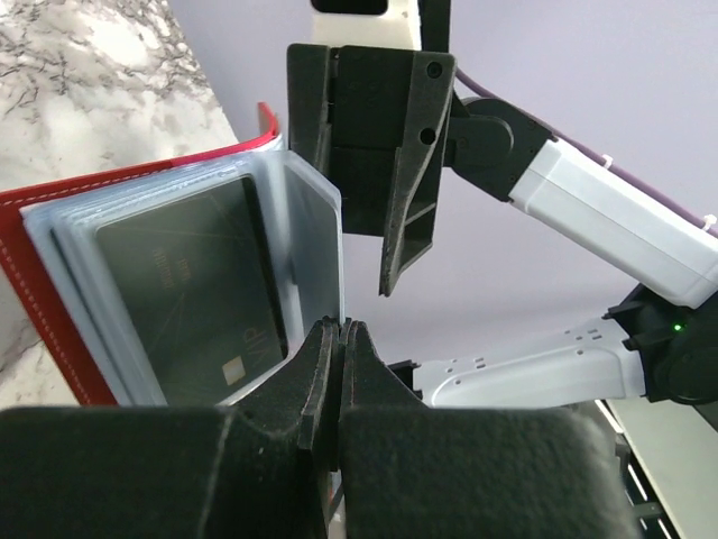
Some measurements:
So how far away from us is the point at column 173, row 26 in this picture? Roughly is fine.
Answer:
About 483 mm
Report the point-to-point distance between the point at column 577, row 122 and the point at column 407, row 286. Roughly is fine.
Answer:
About 336 mm
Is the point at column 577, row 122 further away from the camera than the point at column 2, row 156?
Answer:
Yes
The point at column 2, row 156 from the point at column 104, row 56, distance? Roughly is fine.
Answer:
About 157 mm
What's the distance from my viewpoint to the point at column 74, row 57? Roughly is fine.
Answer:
About 321 mm
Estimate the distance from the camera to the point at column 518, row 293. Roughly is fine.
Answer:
About 715 mm
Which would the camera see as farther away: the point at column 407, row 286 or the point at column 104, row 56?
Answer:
The point at column 407, row 286
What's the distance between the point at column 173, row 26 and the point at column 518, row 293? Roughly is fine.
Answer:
About 603 mm
